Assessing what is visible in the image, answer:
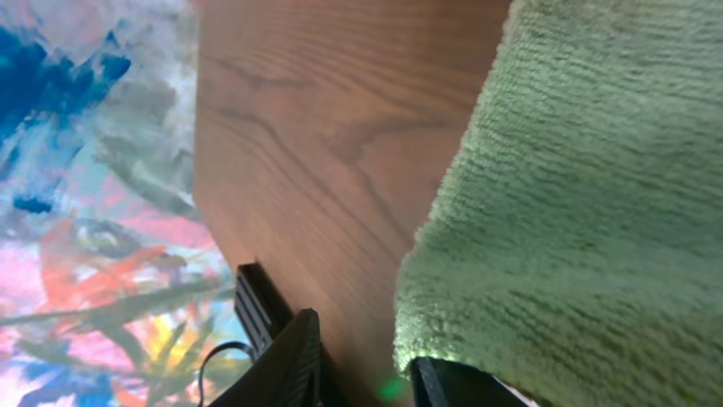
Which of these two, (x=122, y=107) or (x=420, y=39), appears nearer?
(x=420, y=39)

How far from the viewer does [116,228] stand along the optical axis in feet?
2.914

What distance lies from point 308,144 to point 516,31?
0.183m

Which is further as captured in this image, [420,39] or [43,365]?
[43,365]

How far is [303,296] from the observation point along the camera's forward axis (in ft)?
1.028

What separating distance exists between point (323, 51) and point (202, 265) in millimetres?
931

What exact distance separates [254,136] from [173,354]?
1.010m

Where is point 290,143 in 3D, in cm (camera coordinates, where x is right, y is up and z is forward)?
(-5.9, 5.2, 32.2)

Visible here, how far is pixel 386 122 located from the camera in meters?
0.214

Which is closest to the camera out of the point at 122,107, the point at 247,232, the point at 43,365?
the point at 247,232

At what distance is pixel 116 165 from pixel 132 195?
0.260ft

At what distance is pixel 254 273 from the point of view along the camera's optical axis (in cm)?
39.8

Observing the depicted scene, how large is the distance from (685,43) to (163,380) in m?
1.388

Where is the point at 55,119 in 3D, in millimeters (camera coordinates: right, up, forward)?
(-618, 169, 741)

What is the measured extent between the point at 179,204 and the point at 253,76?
665mm

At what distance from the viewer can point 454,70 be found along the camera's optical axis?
17.2cm

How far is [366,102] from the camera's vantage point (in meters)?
0.229

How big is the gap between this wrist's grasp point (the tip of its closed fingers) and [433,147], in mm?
116

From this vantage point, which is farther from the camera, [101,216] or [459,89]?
[101,216]

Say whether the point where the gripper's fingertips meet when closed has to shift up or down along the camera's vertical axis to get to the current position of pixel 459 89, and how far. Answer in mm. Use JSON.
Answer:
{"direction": "up", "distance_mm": 87}

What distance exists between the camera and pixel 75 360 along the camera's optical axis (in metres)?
0.963

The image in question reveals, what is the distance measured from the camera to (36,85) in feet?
2.314

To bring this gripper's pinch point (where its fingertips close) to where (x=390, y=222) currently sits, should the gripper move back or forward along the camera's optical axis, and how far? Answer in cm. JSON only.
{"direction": "forward", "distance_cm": 12.0}

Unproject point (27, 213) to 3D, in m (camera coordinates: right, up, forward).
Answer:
(-0.712, -0.024, 0.782)

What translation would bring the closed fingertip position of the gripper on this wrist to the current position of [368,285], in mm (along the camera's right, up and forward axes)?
(7, -19, 140)

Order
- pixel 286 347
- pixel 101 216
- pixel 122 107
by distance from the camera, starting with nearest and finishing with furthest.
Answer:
pixel 286 347 < pixel 122 107 < pixel 101 216

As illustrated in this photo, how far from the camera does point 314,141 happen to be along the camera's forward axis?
287mm
